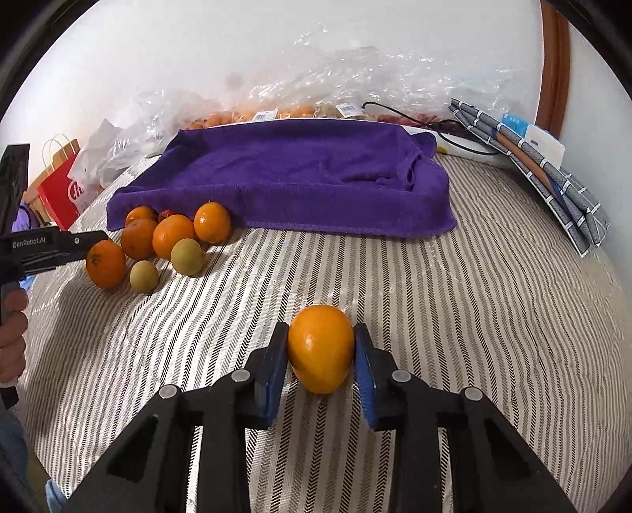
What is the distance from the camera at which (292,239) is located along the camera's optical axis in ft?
0.619

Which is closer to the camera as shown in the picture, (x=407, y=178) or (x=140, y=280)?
(x=140, y=280)

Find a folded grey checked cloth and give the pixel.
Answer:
[553,178]

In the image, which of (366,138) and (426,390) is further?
(366,138)

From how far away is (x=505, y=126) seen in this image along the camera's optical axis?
22.1cm

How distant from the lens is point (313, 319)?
10.4cm

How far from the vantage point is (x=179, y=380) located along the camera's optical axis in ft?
0.369

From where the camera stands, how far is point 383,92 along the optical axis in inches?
13.64

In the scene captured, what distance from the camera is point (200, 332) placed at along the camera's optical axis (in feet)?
0.441

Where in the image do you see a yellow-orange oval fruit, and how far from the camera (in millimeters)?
[321, 347], 97 millimeters

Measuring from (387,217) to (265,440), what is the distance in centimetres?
16.0

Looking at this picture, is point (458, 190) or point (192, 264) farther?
point (458, 190)

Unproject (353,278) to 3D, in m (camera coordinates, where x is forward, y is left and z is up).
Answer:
(0.160, -0.021, -0.007)

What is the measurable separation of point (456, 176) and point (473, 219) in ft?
0.335

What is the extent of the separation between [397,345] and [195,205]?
7.67 inches

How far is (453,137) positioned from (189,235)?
373 millimetres

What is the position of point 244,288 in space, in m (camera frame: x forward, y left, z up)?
(0.158, 0.051, -0.014)

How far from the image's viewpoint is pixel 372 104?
34.4cm

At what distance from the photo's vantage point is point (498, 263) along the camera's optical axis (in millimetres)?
165
